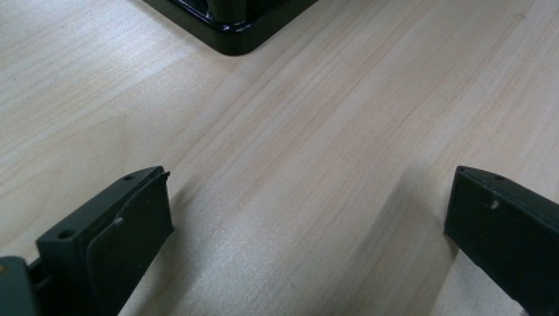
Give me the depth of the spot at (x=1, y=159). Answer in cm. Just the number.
10.8
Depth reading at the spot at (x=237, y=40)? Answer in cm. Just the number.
12.5
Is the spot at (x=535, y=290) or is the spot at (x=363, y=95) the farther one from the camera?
spot at (x=363, y=95)
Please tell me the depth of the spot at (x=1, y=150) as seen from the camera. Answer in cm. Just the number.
11.0
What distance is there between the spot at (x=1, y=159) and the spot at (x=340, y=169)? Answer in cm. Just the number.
12.9
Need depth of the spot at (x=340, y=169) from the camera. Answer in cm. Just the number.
10.8
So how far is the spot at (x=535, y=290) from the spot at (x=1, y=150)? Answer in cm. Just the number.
17.2
